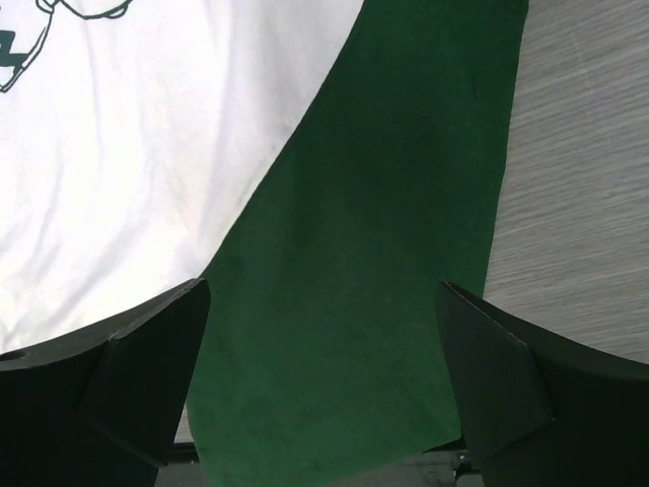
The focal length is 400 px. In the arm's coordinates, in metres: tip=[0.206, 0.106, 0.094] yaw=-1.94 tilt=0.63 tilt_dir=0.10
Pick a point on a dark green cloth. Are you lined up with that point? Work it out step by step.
Dark green cloth: at (320, 385)
Where the gripper would land, going straight down: (367, 232)
Offset right in the picture: about -0.028 m
Offset up in the picture: about -0.108 m
Picture right, in the arm's axes = (cos(yaw), sin(yaw)) = (cos(-1.94), sin(-1.94)) = (-0.361, -0.933)
Picture up, in the arm's axes = (-sin(yaw), cos(yaw)) = (0.933, -0.361)
Move = offset right * picture right + offset up * picture up = -0.028 * (-0.361, -0.933) + (-0.108) * (0.933, -0.361) = (-0.091, 0.065) m
Target = tip + move = (0.206, 0.106) + (-0.091, 0.065) = (0.115, 0.171) m
Length of the move = sqrt((-0.091)^2 + 0.065^2) = 0.112 m
Lined up (within 0.02 m)? 0.112 >= 0.02, so no
